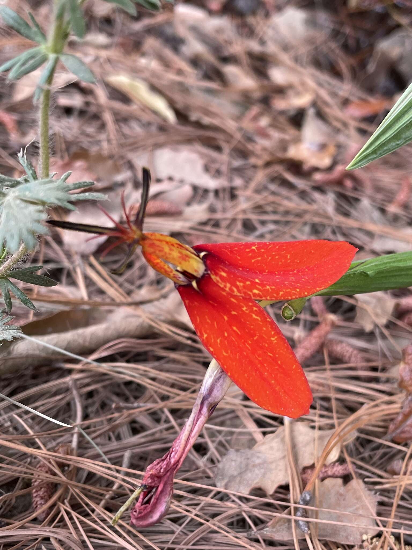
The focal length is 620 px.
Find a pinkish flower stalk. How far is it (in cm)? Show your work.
Location: (178, 451)
Opposite edges: (138, 527), (222, 371)
Size in the image = sqrt((222 - 138)^2 + (527 - 371)^2) = 177 px
Actual size: about 5.1 cm
Depth = focal length * actual size / size in the image = 620 * 5.1 / 177 = 17.9 cm
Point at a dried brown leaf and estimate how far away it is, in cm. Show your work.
Location: (272, 459)
Opposite edges: (215, 481), (334, 430)
Size in the image = sqrt((334 - 215)^2 + (481 - 430)^2) = 129 px
Actual size: about 4.4 cm
Depth = focal length * actual size / size in the image = 620 * 4.4 / 129 = 21.1 cm
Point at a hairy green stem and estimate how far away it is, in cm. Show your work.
Location: (45, 100)
Opposite edges: (40, 176), (56, 3)
Size in the image = sqrt((56 - 40)^2 + (176 - 3)^2) = 174 px
Actual size: about 5.0 cm
Depth = focal length * actual size / size in the image = 620 * 5.0 / 174 = 17.8 cm
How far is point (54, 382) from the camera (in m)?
0.230
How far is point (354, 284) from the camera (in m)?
0.193
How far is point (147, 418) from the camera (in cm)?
23.0
